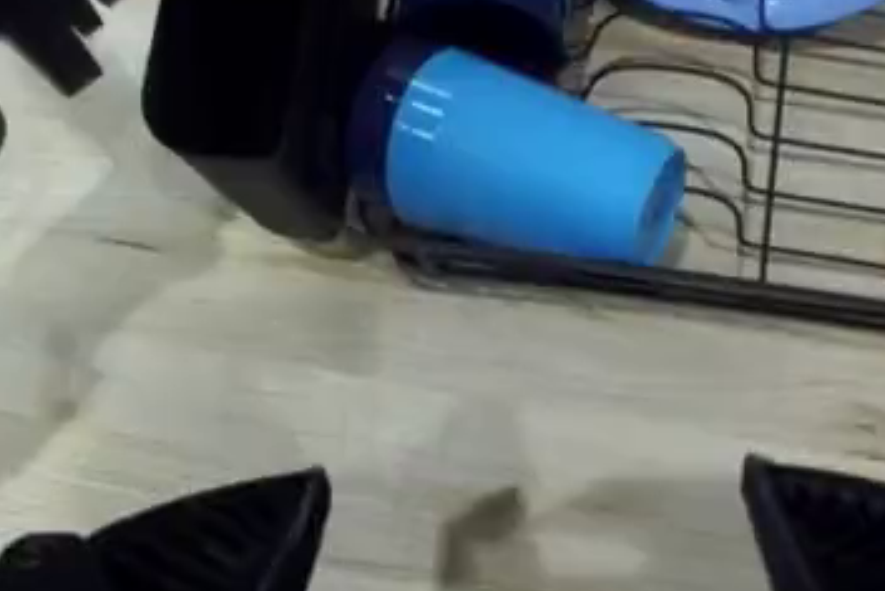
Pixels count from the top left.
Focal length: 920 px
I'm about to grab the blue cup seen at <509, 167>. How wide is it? ~62 millimetres
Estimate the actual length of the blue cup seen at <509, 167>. ~133 millimetres
